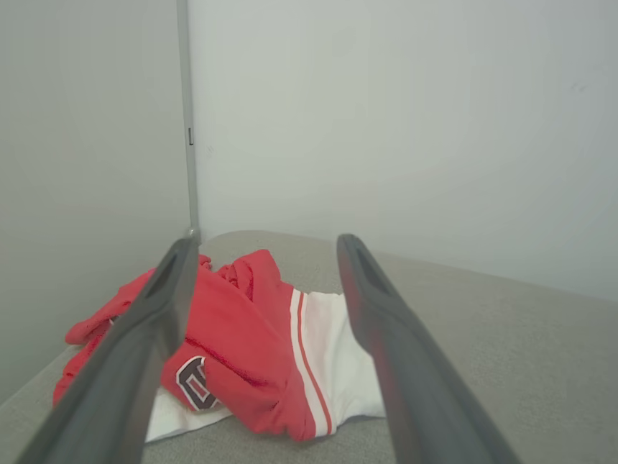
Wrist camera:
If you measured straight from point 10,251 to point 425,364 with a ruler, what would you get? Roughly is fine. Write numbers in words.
twenty-one inches

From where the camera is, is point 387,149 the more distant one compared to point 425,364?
yes

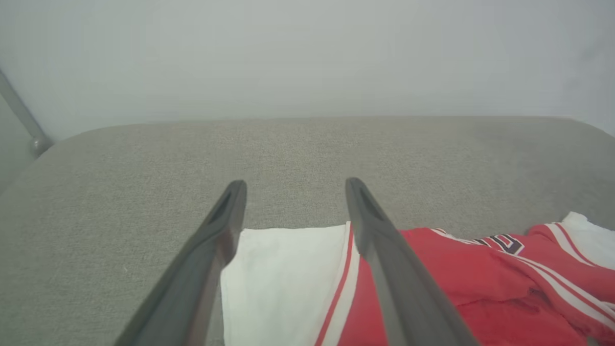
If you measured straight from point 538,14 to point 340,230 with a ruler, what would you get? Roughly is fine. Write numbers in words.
twenty-seven inches

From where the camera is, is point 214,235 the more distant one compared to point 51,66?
no

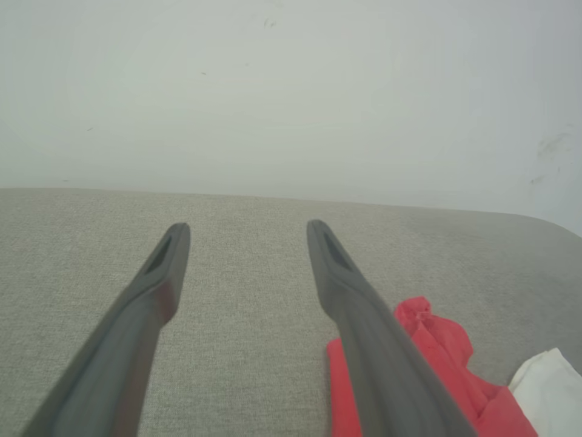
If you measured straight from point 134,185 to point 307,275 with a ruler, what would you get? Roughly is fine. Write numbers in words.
eighteen inches

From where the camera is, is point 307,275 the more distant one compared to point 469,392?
yes

